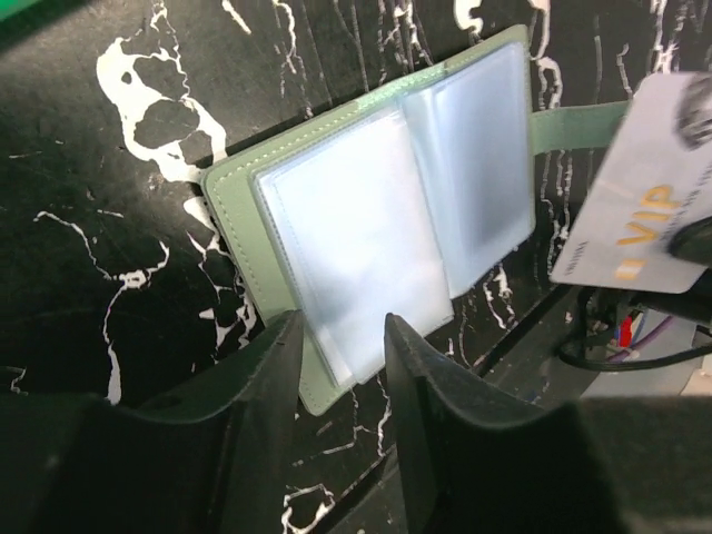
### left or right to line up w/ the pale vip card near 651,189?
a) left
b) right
b

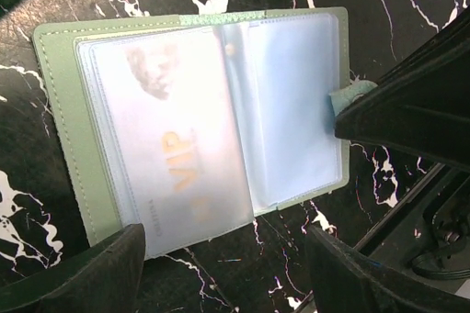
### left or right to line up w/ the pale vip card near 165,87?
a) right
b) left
b

